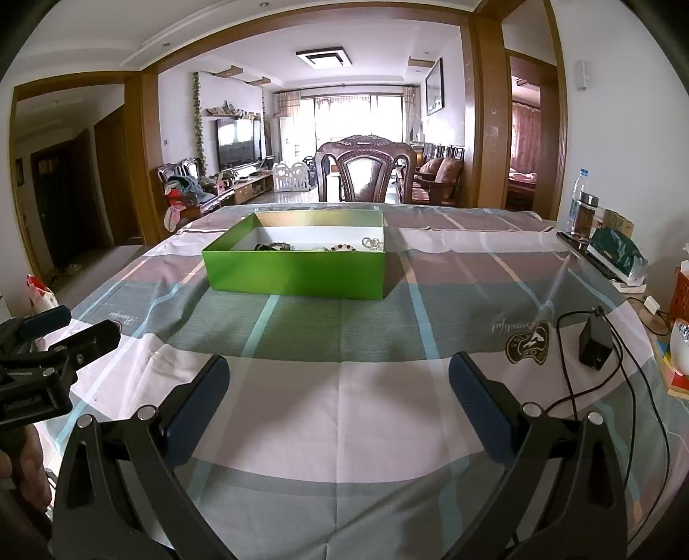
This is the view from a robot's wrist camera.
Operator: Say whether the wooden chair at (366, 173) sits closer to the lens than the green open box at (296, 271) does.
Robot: No
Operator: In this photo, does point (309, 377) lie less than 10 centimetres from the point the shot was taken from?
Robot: No
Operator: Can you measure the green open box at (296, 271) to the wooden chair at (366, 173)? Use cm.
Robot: 87.0 centimetres
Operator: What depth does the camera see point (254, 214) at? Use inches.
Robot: 21.1 inches
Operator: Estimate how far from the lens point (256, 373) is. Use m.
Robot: 0.259 metres
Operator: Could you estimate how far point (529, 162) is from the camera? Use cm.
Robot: 388.8 centimetres
